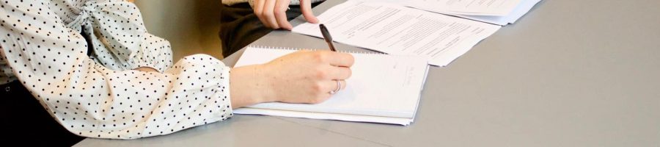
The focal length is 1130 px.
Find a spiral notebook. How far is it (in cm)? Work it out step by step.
Pixel: (361, 90)
Edges: (235, 109), (422, 89)
Size in the image = √((422 − 235)² + (109 − 89)²) = 188 px
True size ≈ 21.5 cm
Distance = focal length × true size ÷ size in the image = 1130 × 21.5 ÷ 188 = 129.2 cm
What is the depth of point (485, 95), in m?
1.296
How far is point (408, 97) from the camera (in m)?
1.279
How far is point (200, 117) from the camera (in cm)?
125.2
